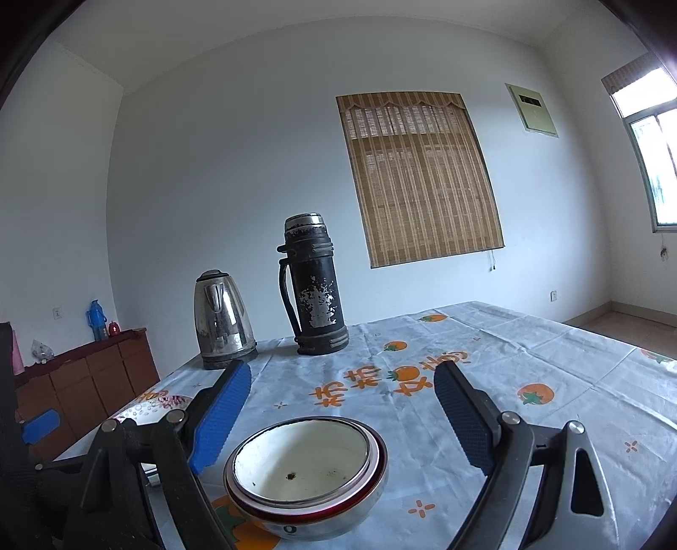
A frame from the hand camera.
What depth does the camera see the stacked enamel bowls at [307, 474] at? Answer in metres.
Approx. 0.19 m
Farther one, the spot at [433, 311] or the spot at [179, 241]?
The spot at [179, 241]
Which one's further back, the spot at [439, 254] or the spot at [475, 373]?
The spot at [439, 254]
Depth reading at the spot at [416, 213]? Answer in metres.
Approx. 1.87 m
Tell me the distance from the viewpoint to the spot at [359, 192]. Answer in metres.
Approx. 1.86 m
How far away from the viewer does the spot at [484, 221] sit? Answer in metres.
Approx. 1.86 m
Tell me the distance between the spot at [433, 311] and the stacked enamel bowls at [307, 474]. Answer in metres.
Approx. 0.69 m
